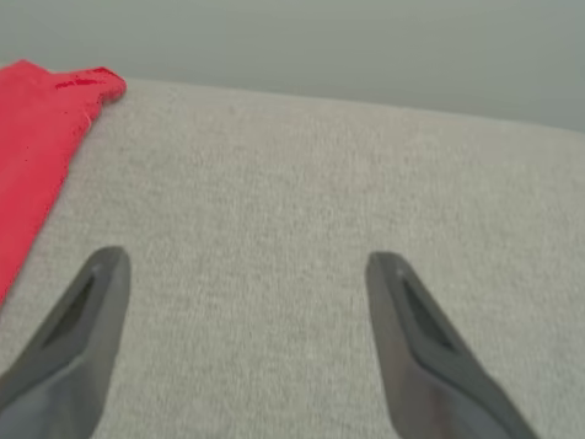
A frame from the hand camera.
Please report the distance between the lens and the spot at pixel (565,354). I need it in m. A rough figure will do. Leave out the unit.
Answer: 0.28
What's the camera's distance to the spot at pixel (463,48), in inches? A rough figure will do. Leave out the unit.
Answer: 24
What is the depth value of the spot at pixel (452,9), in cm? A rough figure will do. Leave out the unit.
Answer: 58
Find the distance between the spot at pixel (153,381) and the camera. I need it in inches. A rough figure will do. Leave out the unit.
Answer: 9
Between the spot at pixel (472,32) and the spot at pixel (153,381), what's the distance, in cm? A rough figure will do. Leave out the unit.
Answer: 49
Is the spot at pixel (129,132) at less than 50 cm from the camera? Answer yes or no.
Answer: Yes.
